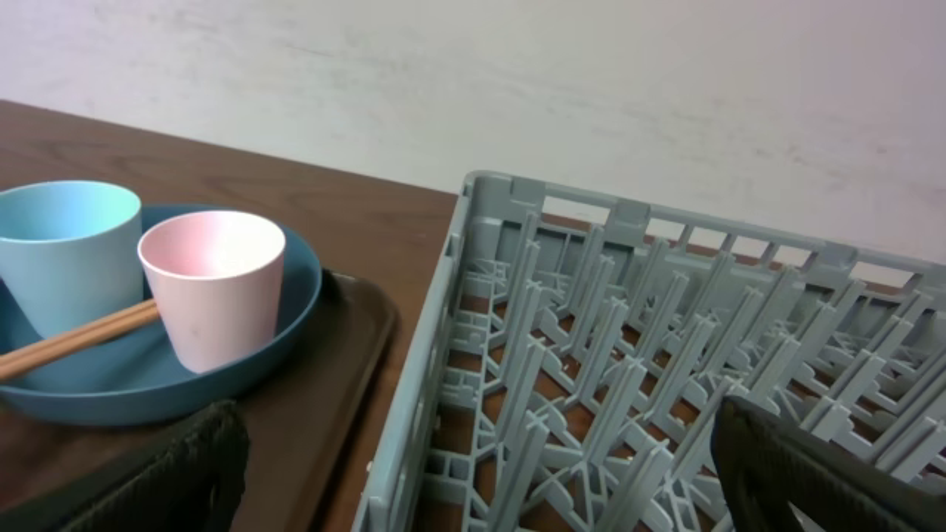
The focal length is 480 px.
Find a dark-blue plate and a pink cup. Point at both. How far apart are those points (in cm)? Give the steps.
Dark-blue plate: at (120, 364), depth ≈ 28.7 cm
Pink cup: at (212, 251), depth ≈ 30.2 cm
Difference in the image plane ≈ 8.4 cm
Depth difference = 30.2 - 28.7 = 1.5 cm
Total distance = sqrt(difference in the image plane^2 + depth difference^2) = sqrt(8.4^2 + 1.5^2) = 8.5 cm
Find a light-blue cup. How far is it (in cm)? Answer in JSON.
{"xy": [70, 220], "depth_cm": 29.5}
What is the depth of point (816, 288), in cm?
42.0
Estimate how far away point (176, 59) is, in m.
0.563
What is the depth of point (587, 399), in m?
0.322
